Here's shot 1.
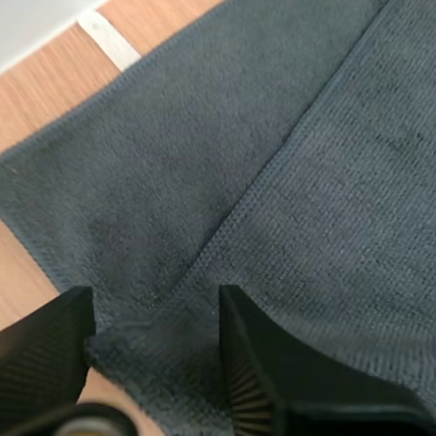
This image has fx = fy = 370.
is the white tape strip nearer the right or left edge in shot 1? left
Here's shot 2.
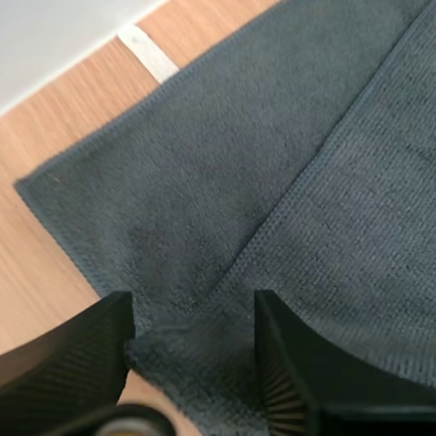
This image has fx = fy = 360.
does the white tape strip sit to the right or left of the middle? left
